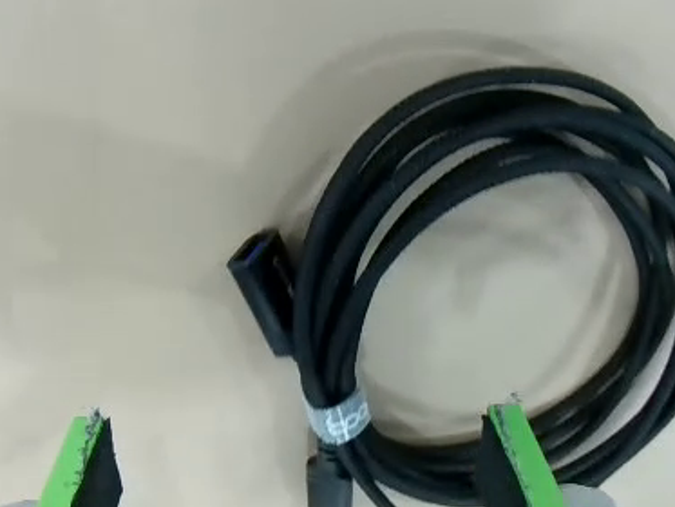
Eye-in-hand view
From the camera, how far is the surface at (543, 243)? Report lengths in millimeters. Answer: 185 mm
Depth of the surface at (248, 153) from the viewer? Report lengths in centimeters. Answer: 16.4 cm
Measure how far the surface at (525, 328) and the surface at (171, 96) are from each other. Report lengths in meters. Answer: 0.122 m
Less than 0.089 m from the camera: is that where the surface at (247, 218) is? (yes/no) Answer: No
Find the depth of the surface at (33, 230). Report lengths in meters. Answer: 0.162 m
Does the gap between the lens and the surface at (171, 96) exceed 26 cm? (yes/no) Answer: No
